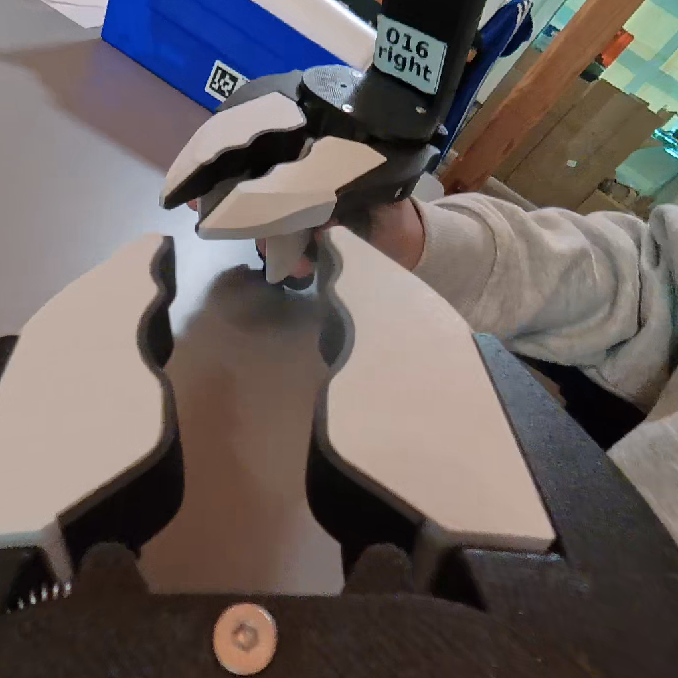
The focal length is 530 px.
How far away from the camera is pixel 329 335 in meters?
0.107

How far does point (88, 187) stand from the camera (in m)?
0.289

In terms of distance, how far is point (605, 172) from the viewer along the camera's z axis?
13.968ft

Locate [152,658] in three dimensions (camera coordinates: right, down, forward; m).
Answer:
(-0.018, 0.029, 0.051)

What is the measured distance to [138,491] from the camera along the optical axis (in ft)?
0.225

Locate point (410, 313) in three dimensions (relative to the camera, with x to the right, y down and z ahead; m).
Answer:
(0.012, -0.006, 0.101)

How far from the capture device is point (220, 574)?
0.196 m

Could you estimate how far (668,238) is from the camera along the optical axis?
16.50 inches

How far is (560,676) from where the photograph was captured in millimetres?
56

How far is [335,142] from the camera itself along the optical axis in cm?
23.0

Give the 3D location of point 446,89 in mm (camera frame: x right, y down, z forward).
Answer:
(51, -126, 263)

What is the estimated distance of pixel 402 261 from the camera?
0.324m
